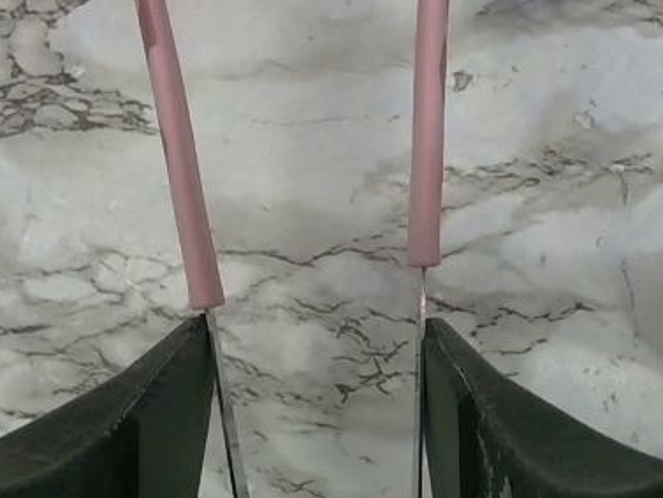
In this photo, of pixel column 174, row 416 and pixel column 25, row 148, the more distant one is pixel column 25, row 148.
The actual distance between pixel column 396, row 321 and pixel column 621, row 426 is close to 7.4 cm.
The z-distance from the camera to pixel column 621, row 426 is 20.2 cm.
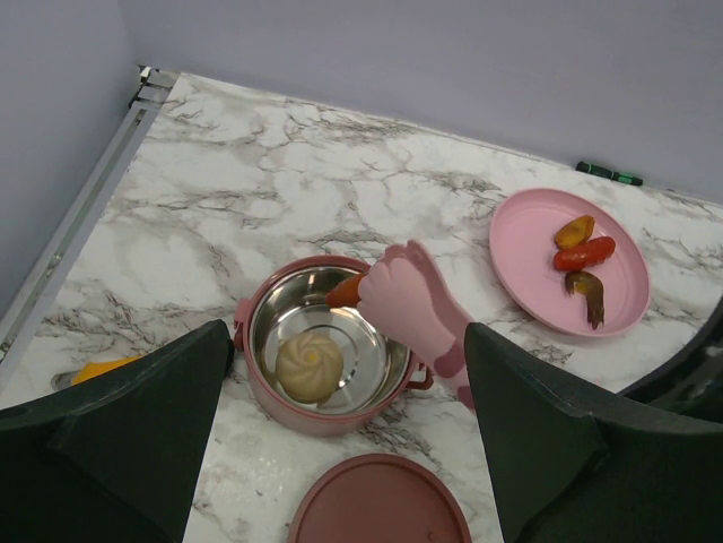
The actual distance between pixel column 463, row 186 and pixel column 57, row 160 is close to 45.8 cm.
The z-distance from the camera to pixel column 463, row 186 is 56.7 cm.
